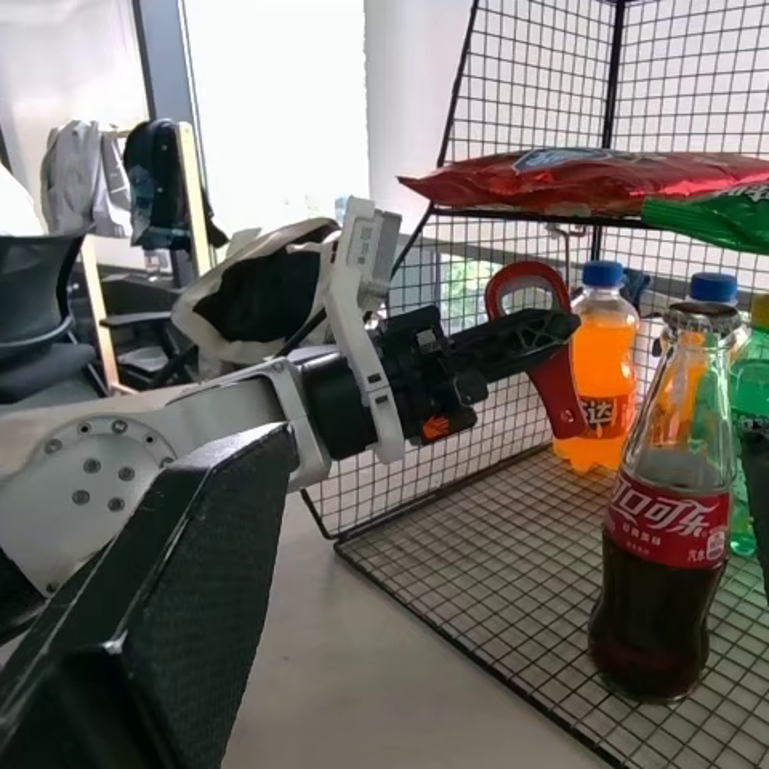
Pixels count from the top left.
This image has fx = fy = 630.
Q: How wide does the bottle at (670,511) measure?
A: 5 cm
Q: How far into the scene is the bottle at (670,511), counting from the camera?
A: 25 cm
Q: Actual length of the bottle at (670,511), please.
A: 18 cm
